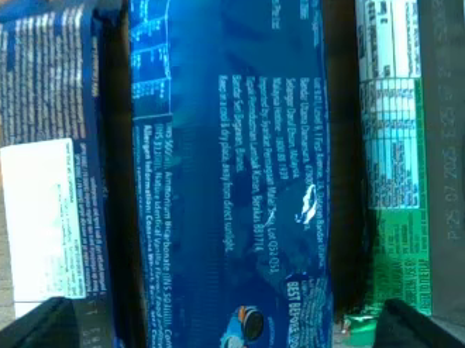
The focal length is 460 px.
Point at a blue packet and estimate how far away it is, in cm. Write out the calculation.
Position in the image: (233, 166)
Endpoints: (135, 170), (329, 170)
Size in the image = 329 - 135 = 194 px
True size ≈ 4.4 cm
Distance = focal length × true size / size in the image = 460 × 4.4 / 194 = 10.4 cm
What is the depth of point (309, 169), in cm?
10.1
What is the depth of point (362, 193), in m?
0.12
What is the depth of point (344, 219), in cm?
13.5
